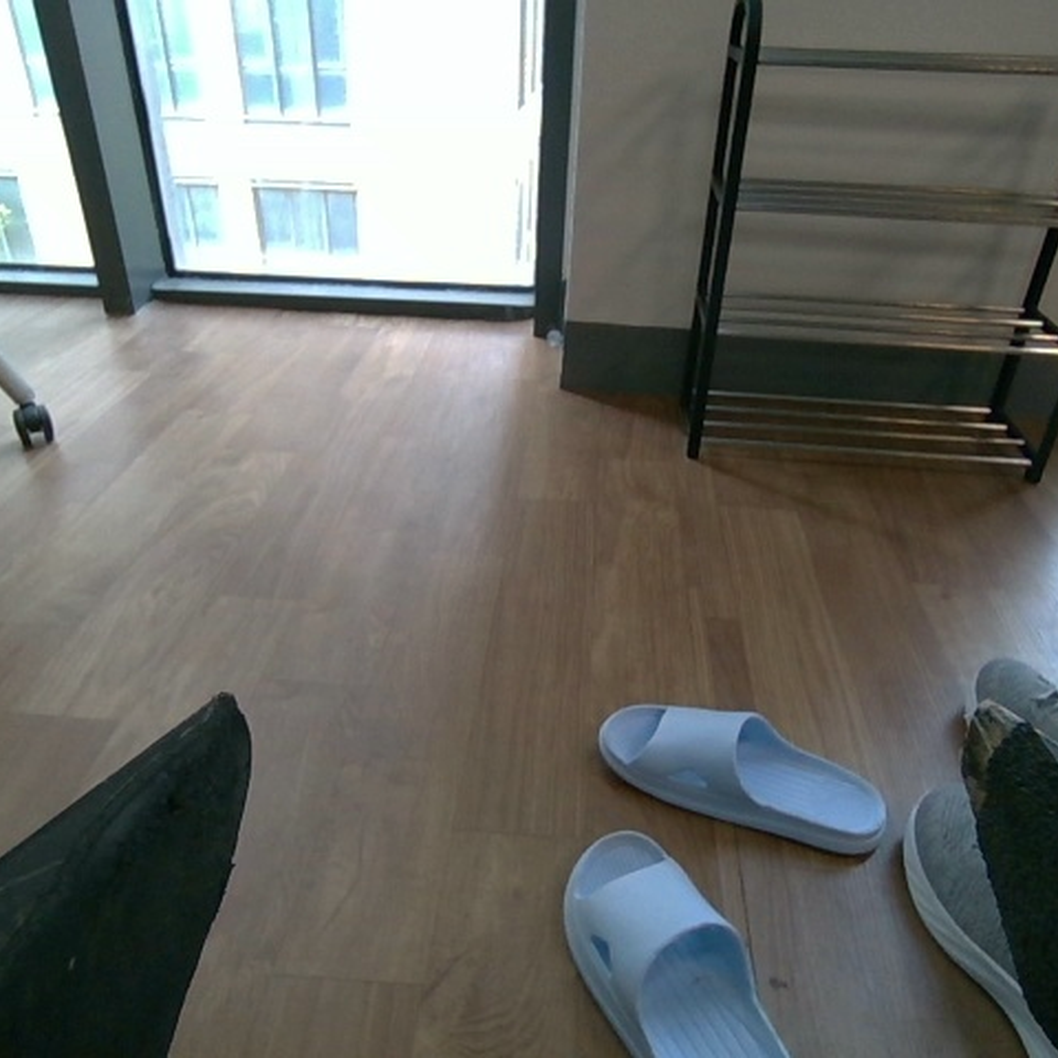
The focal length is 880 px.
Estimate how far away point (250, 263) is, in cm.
200.8
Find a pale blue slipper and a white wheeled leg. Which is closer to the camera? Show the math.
Pale blue slipper: at (664, 964), depth: about 54.8 cm
White wheeled leg: at (31, 419), depth: about 128.9 cm
Comparison: 54.8 < 128.9
Closer: pale blue slipper
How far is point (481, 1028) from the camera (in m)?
0.562
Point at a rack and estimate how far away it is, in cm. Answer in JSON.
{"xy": [1008, 331], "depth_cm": 128.5}
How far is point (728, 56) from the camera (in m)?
1.158
